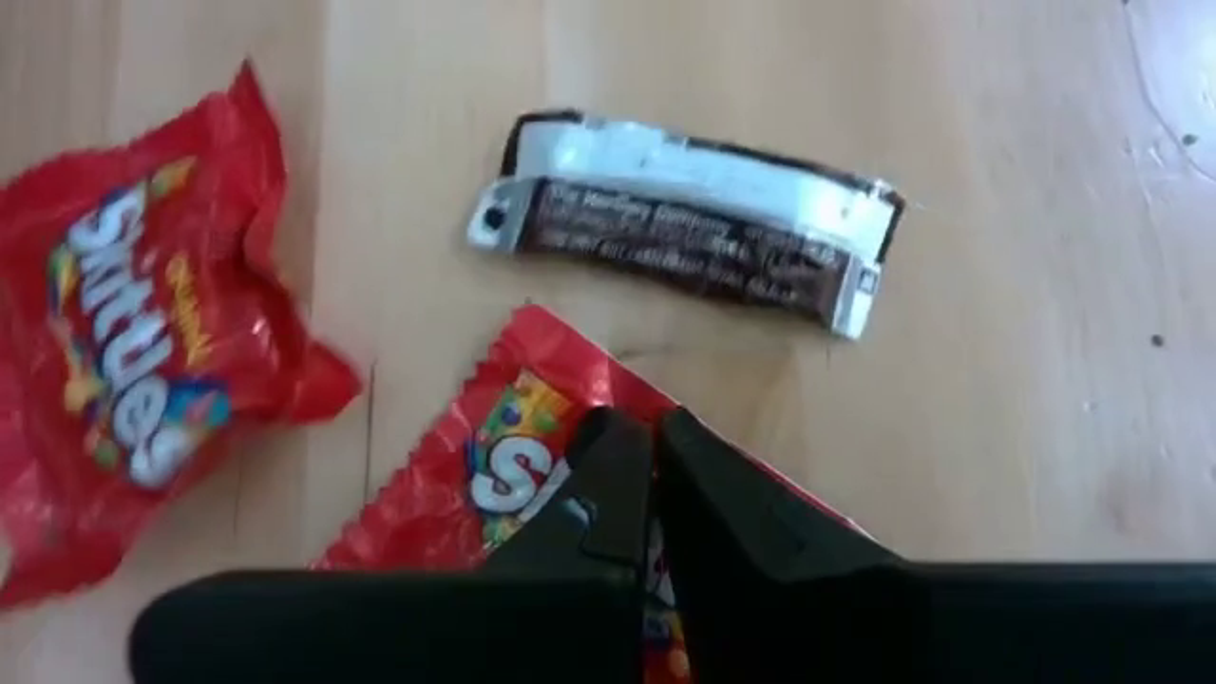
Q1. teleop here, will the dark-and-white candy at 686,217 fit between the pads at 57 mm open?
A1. yep

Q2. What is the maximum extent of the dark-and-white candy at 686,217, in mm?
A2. 73 mm

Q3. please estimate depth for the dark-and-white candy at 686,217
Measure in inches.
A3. 4.3 in

